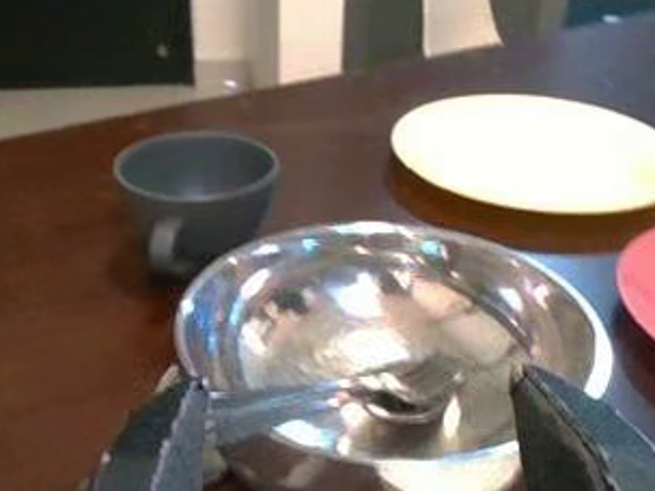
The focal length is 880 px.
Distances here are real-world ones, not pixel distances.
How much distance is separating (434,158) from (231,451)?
15.14 inches

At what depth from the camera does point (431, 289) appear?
0.406m

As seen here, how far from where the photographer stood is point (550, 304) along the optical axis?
1.238 feet

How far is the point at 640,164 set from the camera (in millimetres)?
656

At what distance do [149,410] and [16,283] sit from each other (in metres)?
0.434

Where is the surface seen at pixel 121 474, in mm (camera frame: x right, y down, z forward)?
(-20, 22, 83)

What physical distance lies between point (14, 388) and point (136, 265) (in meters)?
0.125

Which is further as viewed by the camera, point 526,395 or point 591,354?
point 591,354

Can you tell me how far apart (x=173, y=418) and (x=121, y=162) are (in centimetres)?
42.8

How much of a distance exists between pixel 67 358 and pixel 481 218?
0.284m

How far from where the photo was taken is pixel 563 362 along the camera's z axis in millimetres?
356

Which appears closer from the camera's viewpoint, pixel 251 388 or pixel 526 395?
pixel 526 395

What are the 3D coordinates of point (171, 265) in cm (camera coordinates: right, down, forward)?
(-8.4, 1.1, 46.5)

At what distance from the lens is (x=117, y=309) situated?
1.572 ft

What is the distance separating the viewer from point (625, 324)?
0.480 m

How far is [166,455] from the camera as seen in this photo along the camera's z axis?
0.286 ft

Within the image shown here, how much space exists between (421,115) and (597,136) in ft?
0.454

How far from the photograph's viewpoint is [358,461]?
0.963 feet

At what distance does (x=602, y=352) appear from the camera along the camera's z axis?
0.339 m

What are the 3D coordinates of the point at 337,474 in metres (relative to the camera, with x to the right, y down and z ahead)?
(0.003, 0.079, 0.298)
